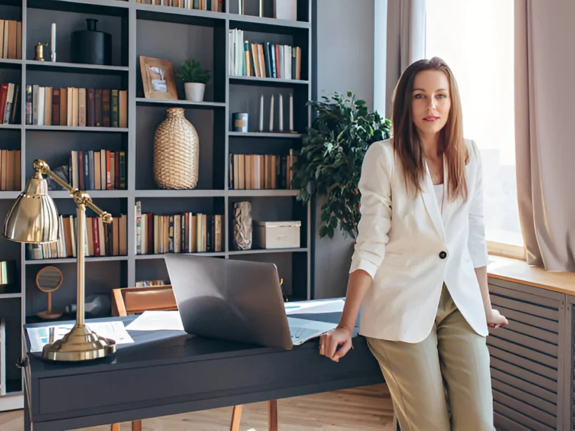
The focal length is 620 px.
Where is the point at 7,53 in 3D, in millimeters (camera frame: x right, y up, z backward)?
(-1571, 908, -3469)

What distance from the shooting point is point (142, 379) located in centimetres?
146

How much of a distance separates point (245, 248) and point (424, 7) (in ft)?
6.27

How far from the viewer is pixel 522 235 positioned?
125 inches

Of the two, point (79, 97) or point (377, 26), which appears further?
point (377, 26)

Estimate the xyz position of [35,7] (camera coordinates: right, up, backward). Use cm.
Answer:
(-148, 122, -362)

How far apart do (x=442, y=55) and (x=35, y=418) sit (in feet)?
11.0

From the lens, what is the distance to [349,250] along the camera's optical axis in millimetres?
4218

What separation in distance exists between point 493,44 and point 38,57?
2582 millimetres

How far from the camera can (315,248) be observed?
4113mm

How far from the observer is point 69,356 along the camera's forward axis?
1443 mm

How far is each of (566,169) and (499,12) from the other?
43.6 inches

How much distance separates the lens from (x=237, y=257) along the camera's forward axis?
408cm

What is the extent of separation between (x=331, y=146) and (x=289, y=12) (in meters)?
1.03

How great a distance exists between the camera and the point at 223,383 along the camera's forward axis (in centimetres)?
154

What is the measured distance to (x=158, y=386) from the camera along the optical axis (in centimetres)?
148

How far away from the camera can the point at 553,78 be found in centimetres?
292

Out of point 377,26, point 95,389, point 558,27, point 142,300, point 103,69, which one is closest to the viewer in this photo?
point 95,389

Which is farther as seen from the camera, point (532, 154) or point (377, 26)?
point (377, 26)

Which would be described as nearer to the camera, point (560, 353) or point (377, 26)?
point (560, 353)

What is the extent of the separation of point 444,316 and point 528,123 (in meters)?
1.77

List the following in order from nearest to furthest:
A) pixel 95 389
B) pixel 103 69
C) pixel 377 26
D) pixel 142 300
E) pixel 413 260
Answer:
pixel 95 389
pixel 413 260
pixel 142 300
pixel 103 69
pixel 377 26

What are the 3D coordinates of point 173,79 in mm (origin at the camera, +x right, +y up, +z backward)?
(-723, 863, -3904)
